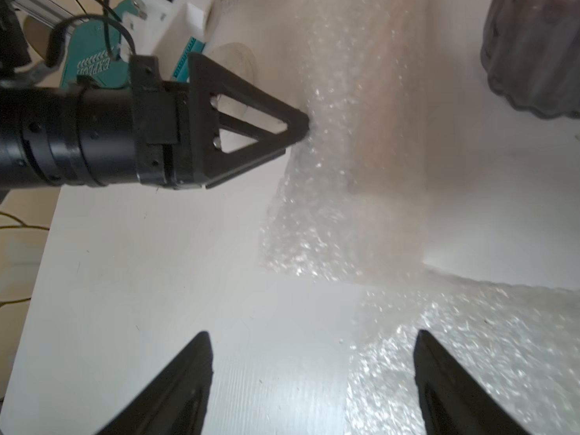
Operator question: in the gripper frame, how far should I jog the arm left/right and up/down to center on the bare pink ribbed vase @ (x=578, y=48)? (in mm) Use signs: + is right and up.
[137, 92]

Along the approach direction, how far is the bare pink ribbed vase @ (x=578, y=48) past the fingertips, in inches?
3.5

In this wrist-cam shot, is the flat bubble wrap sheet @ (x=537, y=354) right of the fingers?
Yes.

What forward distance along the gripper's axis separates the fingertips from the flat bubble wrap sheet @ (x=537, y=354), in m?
0.044

